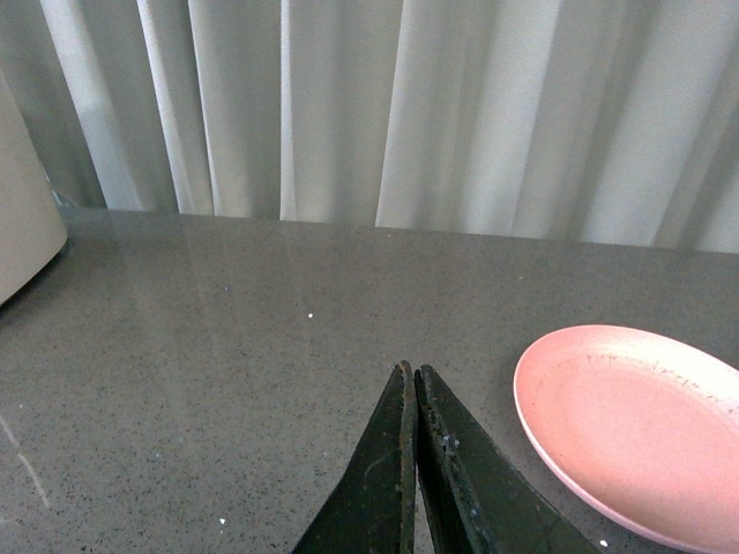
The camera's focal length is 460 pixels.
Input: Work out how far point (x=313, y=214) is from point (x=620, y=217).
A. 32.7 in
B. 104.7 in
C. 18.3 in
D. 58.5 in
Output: C
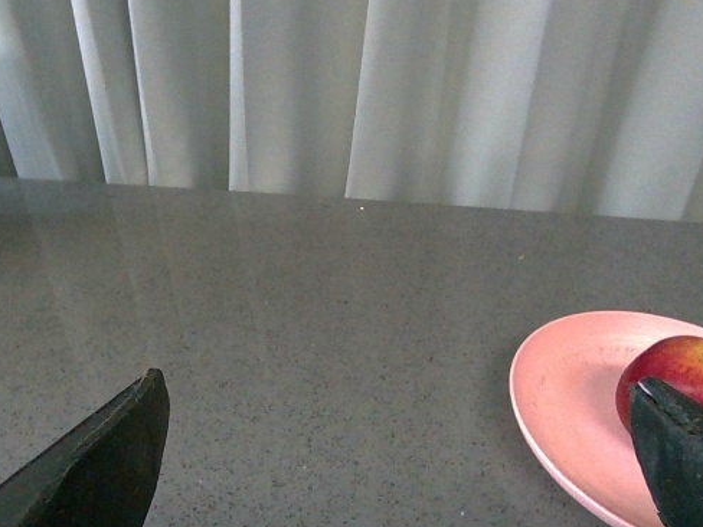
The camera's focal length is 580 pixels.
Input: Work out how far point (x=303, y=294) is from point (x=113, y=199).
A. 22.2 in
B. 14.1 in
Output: B
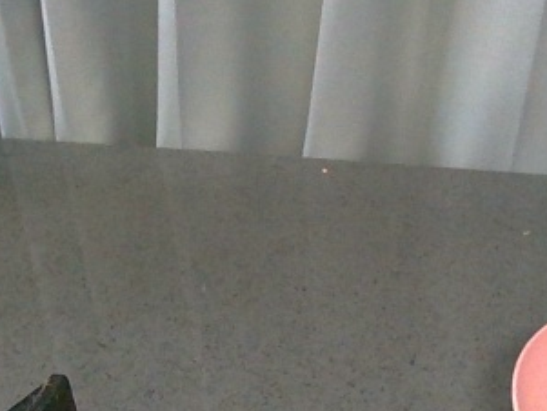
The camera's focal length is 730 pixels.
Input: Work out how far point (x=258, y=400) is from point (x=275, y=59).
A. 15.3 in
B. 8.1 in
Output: A
